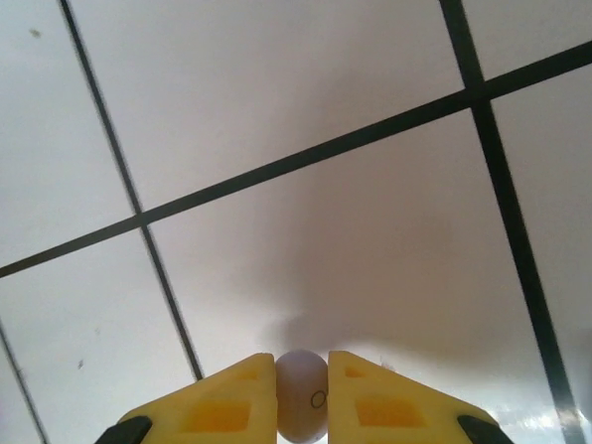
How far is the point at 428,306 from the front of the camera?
0.309ft

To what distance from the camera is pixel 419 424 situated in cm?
6.5

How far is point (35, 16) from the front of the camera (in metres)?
0.12

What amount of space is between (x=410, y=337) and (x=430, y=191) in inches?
1.44

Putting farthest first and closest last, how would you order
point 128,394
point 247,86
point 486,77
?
1. point 128,394
2. point 247,86
3. point 486,77

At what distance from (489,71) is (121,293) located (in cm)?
12.6

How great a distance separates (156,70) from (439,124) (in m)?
0.08

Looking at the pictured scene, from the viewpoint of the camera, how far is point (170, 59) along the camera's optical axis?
109mm

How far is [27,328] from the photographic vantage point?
0.16 metres

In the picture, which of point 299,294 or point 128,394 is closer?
point 299,294

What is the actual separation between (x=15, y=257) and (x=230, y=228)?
102 millimetres

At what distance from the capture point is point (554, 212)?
0.08 metres

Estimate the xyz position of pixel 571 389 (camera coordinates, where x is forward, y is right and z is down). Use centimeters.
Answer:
(8.5, 6.1, 3.7)

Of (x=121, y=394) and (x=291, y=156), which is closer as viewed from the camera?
(x=291, y=156)

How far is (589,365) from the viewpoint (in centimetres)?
8.3

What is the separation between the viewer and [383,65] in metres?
0.09

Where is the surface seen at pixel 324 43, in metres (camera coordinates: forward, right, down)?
(0.092, 0.007, -0.042)

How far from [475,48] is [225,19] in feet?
0.20

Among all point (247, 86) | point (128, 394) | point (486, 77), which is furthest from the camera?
point (128, 394)

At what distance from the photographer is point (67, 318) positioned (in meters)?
0.15

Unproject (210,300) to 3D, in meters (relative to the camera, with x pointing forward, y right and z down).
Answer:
(0.119, -0.026, 0.024)

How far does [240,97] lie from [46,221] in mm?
92

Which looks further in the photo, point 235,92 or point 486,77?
point 235,92
